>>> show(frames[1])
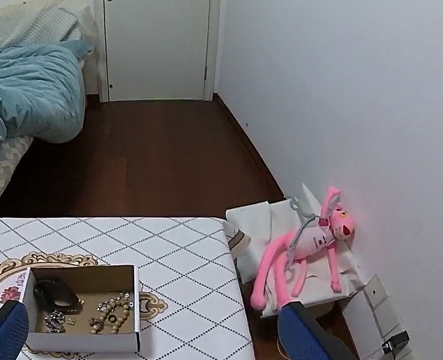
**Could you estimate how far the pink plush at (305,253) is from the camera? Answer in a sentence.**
The distance between the camera and the pink plush at (305,253) comes out to 91 cm.

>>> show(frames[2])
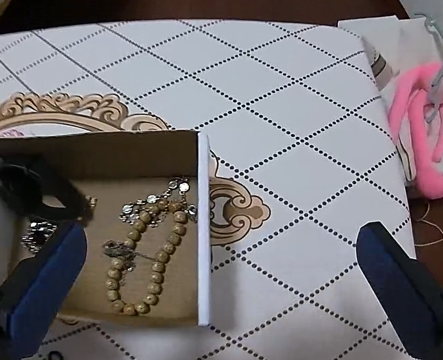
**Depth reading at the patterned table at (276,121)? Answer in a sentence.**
The estimated depth of the patterned table at (276,121) from the camera is 29 cm.

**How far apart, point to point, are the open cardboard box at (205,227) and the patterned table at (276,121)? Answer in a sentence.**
The distance of the open cardboard box at (205,227) from the patterned table at (276,121) is about 15 cm.

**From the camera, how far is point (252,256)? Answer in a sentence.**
Measured from the camera, point (252,256) is 25 cm away.

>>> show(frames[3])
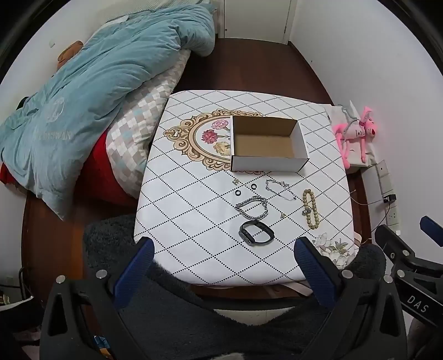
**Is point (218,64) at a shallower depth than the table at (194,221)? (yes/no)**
No.

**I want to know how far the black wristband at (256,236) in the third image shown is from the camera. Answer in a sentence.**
The black wristband at (256,236) in the third image shown is at a depth of 36 cm.

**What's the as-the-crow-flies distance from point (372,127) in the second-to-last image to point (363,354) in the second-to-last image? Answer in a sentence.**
In the real scene, point (372,127) in the second-to-last image and point (363,354) in the second-to-last image are separated by 21 cm, point to point.

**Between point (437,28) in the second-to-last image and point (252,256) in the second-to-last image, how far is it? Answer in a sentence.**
The distance from point (252,256) in the second-to-last image to point (437,28) in the second-to-last image is 74 cm.

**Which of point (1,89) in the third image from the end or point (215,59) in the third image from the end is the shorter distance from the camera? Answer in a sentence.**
Comparing how far point (1,89) in the third image from the end and point (215,59) in the third image from the end are from the camera, the nearer is point (1,89) in the third image from the end.

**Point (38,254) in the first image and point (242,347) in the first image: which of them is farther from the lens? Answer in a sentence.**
Looking at point (38,254) in the first image and point (242,347) in the first image, the one further back is point (38,254) in the first image.

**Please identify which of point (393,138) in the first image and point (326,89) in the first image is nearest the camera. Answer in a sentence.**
Of the two, point (393,138) in the first image and point (326,89) in the first image, the one nearest the camera is point (393,138) in the first image.

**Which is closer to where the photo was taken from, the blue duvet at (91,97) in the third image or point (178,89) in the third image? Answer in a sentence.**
Checking the blue duvet at (91,97) in the third image against point (178,89) in the third image, the one with less depth is the blue duvet at (91,97) in the third image.

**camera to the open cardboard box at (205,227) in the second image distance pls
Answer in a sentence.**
From the lens, the open cardboard box at (205,227) in the second image is about 18 cm away.

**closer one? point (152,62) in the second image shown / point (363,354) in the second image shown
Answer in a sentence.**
Between point (363,354) in the second image shown and point (152,62) in the second image shown, the nearer to the camera turns out to be point (363,354) in the second image shown.

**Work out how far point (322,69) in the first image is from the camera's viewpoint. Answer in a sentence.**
Looking through the camera, point (322,69) in the first image is about 101 cm away.

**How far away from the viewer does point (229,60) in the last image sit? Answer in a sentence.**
Looking through the camera, point (229,60) in the last image is about 133 cm away.

